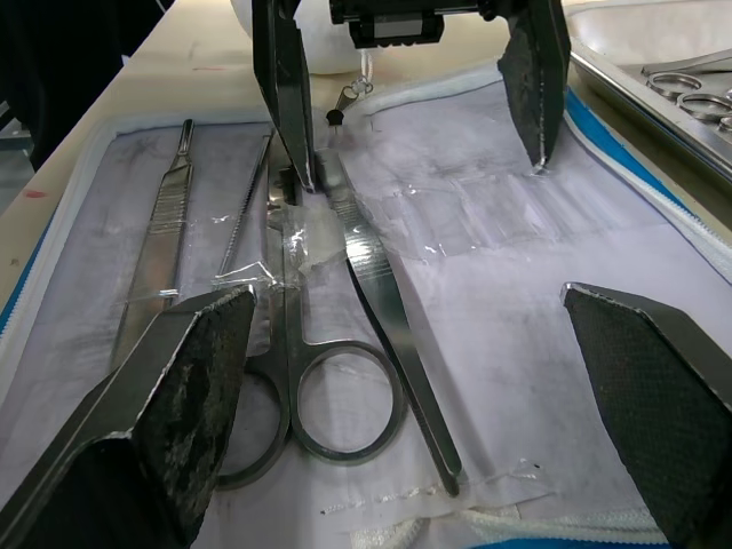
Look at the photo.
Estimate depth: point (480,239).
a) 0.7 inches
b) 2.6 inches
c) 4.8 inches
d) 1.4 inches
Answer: c) 4.8 inches
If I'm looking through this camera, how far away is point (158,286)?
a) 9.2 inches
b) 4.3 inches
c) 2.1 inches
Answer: b) 4.3 inches
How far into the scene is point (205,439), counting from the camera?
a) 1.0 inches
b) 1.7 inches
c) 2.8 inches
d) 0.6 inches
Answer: c) 2.8 inches
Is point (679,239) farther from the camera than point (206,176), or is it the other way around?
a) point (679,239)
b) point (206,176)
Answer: b) point (206,176)
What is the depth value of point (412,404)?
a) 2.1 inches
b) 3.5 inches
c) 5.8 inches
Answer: b) 3.5 inches
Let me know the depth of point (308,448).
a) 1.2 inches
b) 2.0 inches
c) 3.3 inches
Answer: c) 3.3 inches
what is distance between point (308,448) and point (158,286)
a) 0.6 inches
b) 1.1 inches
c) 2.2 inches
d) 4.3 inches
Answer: c) 2.2 inches
